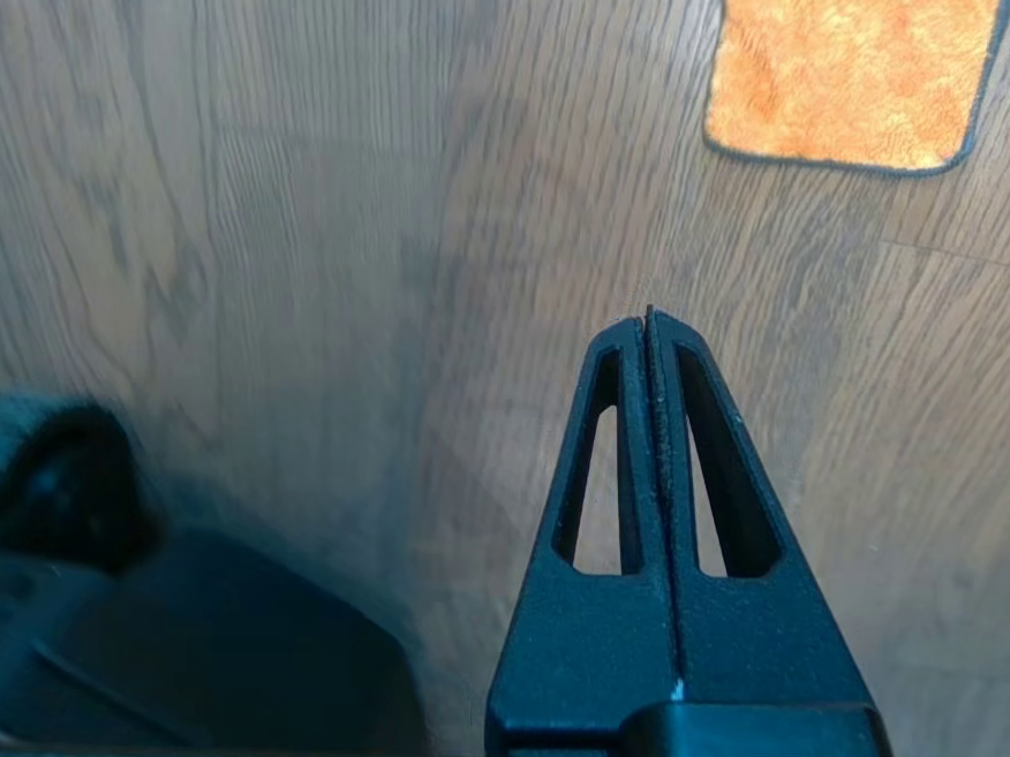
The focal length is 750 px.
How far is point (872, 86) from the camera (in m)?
0.370
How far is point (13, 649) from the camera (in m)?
0.282
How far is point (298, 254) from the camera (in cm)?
43.2
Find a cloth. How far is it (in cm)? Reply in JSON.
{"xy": [858, 57], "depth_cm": 36.5}
